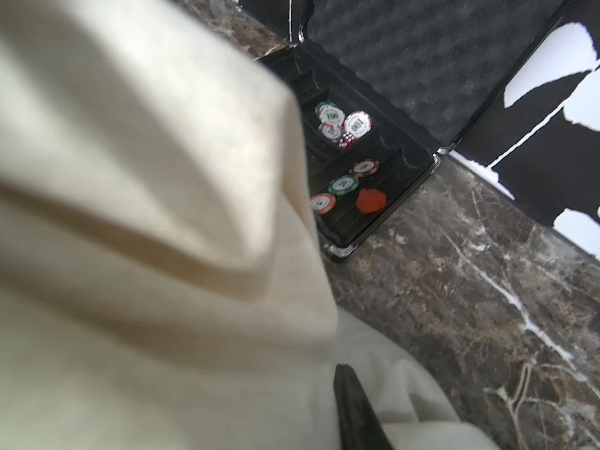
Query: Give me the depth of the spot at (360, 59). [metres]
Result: 0.369 metres
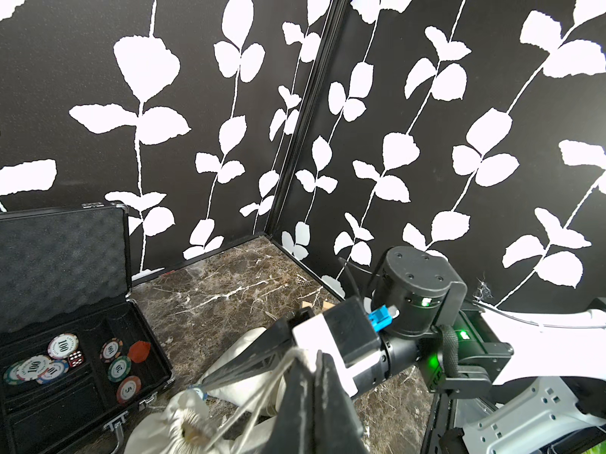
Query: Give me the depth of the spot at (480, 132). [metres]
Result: 0.579 metres
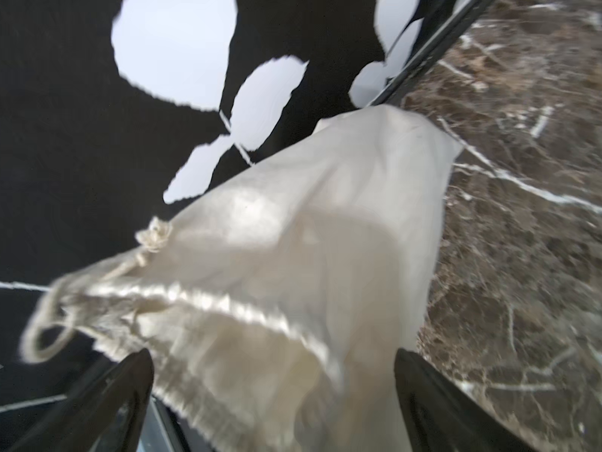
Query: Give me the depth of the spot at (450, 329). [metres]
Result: 0.255 metres
